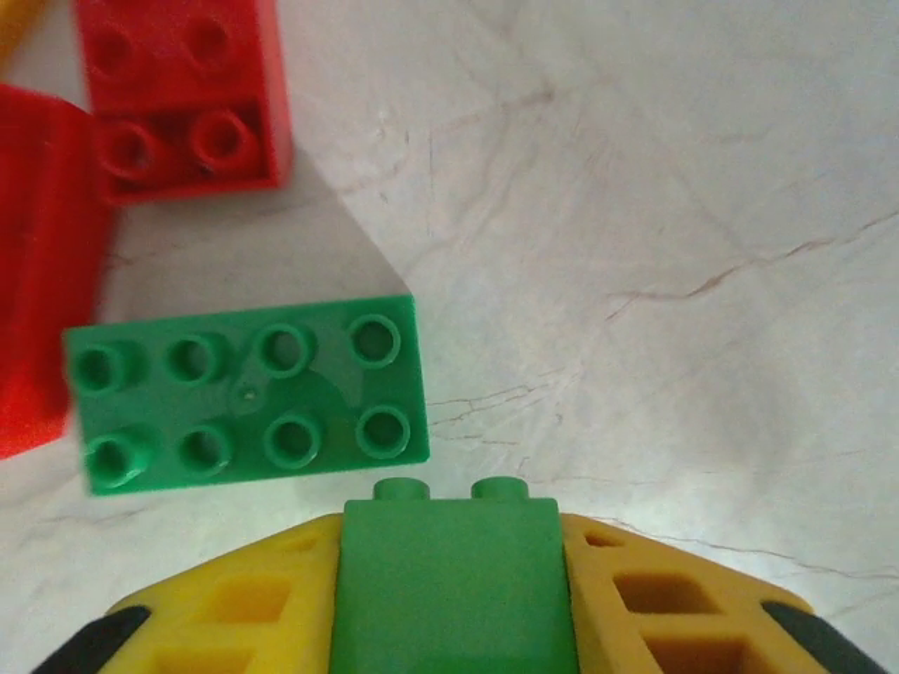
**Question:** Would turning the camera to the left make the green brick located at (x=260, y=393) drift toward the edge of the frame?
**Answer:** No

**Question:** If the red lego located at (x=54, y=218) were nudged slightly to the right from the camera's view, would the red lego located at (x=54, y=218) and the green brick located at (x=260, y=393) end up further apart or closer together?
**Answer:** Closer together

